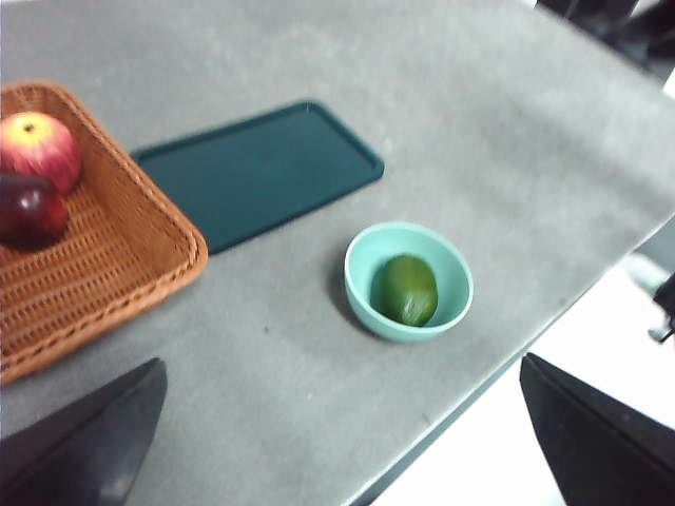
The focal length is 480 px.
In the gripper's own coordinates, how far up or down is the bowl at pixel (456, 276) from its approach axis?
11.1 cm down

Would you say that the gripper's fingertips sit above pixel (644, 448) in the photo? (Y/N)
Y

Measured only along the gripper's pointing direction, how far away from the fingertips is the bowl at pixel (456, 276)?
31.9 cm

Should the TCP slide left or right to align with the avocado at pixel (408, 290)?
Right

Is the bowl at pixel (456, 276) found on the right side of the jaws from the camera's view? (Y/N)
Y

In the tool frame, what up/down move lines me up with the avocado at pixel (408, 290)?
11.3 cm down

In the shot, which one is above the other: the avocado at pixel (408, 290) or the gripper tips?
The avocado at pixel (408, 290)

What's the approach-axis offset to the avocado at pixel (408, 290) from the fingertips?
29.1 cm

